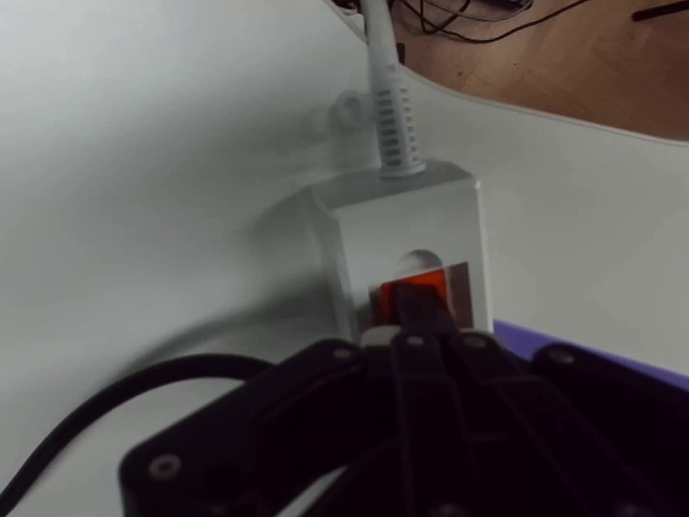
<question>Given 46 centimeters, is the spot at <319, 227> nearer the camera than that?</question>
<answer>Yep</answer>
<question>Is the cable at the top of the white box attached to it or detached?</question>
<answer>The cable is attached to the white box.</answer>
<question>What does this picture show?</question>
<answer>A dark robot gripper is over a white box with a red-orange part and a white cable, on a white surface with a wooden floor visible beyond it.</answer>
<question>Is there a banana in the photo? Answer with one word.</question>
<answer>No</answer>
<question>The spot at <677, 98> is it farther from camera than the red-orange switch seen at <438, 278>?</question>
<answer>Yep</answer>
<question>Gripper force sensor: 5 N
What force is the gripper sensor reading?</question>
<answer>5 N</answer>
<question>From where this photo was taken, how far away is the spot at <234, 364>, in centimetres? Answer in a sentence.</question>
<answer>It's roughly 19.6 centimeters from the lens.</answer>
